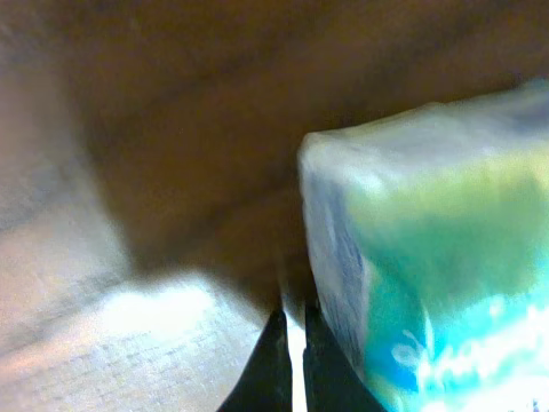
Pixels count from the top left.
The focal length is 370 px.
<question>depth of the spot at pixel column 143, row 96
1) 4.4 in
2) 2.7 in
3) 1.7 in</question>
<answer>2</answer>
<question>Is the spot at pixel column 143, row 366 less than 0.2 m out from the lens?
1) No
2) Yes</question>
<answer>2</answer>
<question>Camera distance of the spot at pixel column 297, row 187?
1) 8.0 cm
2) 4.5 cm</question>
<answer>1</answer>
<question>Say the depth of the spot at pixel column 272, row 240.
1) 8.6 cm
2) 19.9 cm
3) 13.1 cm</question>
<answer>1</answer>
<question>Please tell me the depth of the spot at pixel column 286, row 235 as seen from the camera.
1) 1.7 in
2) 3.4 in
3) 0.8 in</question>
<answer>2</answer>
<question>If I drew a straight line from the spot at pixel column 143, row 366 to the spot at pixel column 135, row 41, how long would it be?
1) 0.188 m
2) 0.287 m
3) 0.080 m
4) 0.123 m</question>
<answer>3</answer>
